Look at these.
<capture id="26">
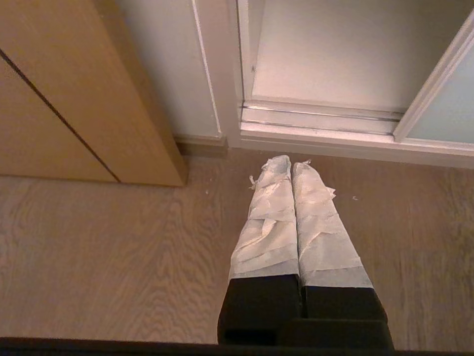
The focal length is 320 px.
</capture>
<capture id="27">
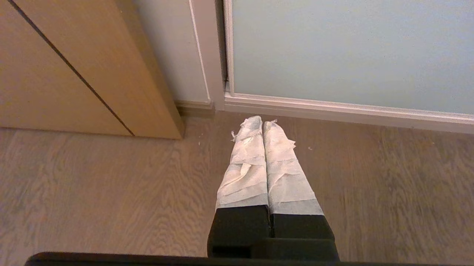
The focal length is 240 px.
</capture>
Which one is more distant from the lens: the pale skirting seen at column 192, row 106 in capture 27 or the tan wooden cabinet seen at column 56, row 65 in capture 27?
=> It's the pale skirting.
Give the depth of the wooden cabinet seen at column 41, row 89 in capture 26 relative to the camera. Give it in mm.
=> 471 millimeters.
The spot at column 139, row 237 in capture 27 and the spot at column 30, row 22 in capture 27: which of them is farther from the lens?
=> The spot at column 139, row 237 in capture 27 is deeper.
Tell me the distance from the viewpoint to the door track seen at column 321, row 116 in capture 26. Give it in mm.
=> I'd estimate 753 millimeters.
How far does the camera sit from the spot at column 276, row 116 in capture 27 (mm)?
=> Somewhere near 797 millimeters.
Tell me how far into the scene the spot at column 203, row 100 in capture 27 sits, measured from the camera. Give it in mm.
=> 741 millimeters or so.
